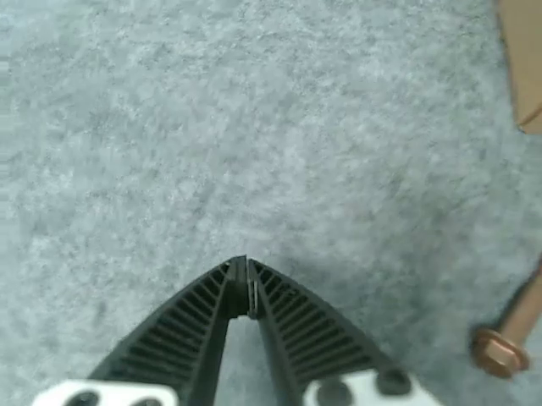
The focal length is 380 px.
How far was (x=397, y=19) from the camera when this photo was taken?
218 millimetres

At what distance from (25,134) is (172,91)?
0.073m

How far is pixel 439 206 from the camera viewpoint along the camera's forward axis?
17.7cm

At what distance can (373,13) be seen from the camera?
8.60 inches

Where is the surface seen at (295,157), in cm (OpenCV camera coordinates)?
(1.2, -2.2, 18.4)

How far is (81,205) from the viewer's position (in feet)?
0.567

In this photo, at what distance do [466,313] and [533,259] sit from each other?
0.137 ft

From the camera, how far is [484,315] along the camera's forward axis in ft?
0.526

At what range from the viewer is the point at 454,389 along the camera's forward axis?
0.150 meters

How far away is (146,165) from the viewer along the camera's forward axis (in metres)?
0.181

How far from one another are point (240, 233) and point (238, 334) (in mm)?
42

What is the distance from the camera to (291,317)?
10.0cm

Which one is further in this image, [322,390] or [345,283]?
[345,283]

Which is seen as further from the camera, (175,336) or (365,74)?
(365,74)

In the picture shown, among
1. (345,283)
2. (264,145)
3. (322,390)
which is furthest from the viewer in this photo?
(264,145)

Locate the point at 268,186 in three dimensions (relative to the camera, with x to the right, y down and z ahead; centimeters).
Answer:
(-0.1, -0.8, 17.8)

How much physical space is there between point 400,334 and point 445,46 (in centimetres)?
15.7
